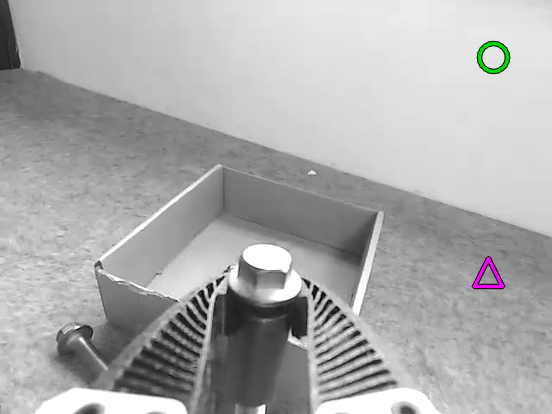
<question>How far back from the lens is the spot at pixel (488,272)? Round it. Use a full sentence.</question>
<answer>The spot at pixel (488,272) sits 36 cm from the camera.</answer>
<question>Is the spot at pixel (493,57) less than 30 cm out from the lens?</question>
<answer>nope</answer>
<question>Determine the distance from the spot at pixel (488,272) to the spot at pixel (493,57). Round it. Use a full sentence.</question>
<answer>The estimated distance from the spot at pixel (493,57) to the spot at pixel (488,272) is 20 cm.</answer>
